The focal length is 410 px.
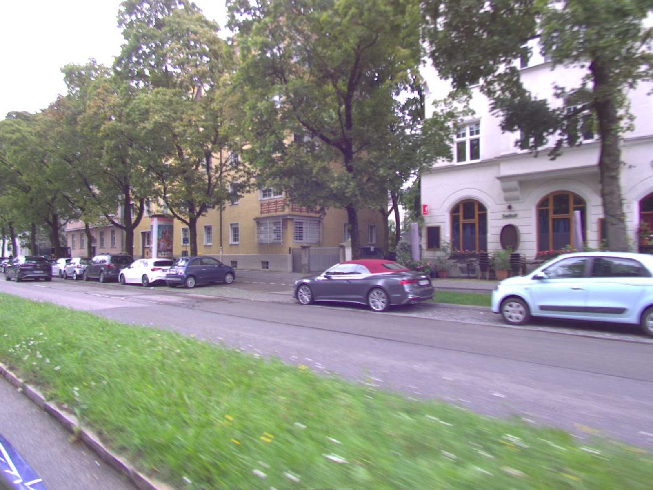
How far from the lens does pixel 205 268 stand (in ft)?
65.5

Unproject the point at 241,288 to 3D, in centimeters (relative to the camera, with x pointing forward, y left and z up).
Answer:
(1920, 402, -201)

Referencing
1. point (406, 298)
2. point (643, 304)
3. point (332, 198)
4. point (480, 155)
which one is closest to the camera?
point (643, 304)

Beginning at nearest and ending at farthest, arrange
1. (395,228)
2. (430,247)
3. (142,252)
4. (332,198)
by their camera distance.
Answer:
1. (332,198)
2. (430,247)
3. (395,228)
4. (142,252)

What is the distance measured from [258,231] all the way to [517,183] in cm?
1798

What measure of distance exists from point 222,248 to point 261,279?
9684 millimetres

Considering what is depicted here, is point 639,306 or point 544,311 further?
point 544,311

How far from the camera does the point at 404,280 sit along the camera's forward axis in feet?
35.2

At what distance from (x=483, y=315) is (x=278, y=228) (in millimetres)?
19376

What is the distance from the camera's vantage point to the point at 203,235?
113 feet

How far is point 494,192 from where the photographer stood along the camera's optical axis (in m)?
18.7

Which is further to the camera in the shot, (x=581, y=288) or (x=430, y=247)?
(x=430, y=247)

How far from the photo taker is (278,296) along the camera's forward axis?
16021 millimetres

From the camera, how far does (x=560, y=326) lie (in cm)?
858

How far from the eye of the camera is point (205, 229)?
1365 inches

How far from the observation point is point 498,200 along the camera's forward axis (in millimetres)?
18606

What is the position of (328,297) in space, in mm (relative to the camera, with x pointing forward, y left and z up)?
(12225, -56, -1516)

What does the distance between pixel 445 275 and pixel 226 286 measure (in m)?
11.0

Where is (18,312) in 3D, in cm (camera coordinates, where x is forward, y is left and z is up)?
(746, 566, -121)

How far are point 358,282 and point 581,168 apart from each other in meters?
10.8

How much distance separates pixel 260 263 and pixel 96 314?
19112mm

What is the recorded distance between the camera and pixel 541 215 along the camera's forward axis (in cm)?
1801

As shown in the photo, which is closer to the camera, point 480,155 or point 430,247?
point 480,155
